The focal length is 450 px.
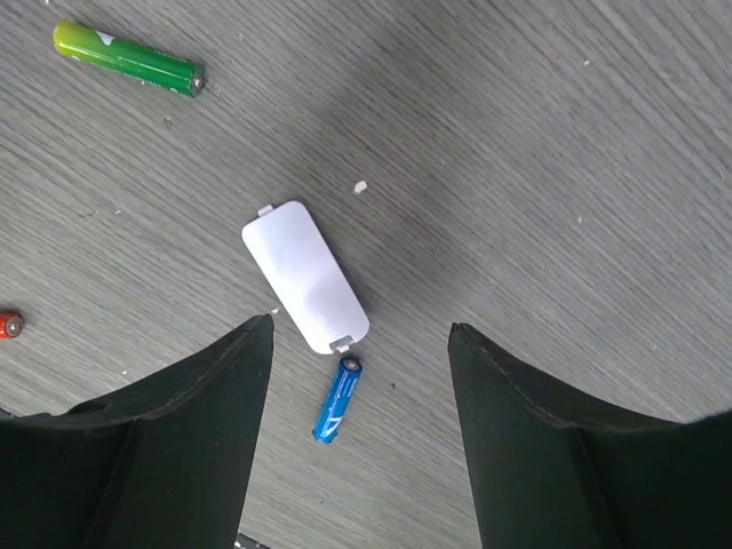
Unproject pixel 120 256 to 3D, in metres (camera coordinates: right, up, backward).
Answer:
(-0.097, 0.007, -0.174)

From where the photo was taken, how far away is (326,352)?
18.1 cm

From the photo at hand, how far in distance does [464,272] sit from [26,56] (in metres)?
0.167

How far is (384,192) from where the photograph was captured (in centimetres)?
16.1

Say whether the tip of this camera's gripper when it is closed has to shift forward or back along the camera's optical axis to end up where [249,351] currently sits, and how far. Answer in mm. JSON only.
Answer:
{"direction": "back", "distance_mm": 28}

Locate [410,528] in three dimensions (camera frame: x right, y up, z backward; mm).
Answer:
(23, -136, -237)

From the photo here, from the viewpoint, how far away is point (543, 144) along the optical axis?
15.3cm

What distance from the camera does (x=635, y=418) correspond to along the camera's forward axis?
0.071m

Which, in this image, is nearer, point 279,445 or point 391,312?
point 391,312

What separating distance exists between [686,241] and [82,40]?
0.217 m

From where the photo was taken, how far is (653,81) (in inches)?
5.67

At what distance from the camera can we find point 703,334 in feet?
0.602

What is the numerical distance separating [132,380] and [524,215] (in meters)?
0.181

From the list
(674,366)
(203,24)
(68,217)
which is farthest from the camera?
(674,366)

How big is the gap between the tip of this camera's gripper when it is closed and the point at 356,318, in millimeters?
27

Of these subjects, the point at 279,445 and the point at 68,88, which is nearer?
the point at 68,88

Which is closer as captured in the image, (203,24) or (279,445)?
(203,24)

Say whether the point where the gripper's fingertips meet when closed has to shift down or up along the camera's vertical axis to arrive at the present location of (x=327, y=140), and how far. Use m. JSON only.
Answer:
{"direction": "up", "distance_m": 0.064}

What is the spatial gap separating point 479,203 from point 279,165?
0.239 feet

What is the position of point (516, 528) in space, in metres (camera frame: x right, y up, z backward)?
(0.028, -0.047, -0.082)

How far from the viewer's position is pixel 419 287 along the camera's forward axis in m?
0.177

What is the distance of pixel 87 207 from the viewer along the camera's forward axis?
0.544 feet

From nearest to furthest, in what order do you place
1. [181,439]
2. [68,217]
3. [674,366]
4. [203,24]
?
1. [181,439]
2. [203,24]
3. [68,217]
4. [674,366]

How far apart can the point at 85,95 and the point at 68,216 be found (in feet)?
0.152

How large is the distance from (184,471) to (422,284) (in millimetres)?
116

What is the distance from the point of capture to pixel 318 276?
0.171 meters

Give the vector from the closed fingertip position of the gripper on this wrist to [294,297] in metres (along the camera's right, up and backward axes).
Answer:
(-0.026, 0.009, -0.025)
